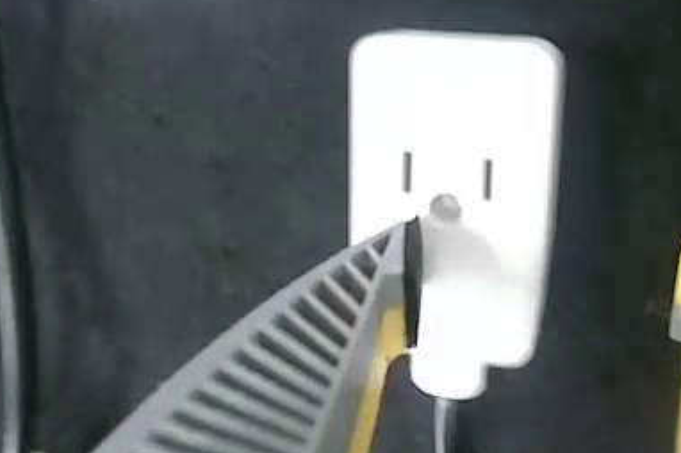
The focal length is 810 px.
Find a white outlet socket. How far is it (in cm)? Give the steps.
Position in the image: (455, 113)
Edge pixels: (456, 34), (456, 398)
Size in pixels = 398 - 34 = 364 px
True size ~ 5.9 cm
Distance from the camera = focal length * true size / size in pixels = 810 * 5.9 / 364 = 13.1 cm
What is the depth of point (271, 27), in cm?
13.3
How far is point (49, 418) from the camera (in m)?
0.149
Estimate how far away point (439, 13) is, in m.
0.132
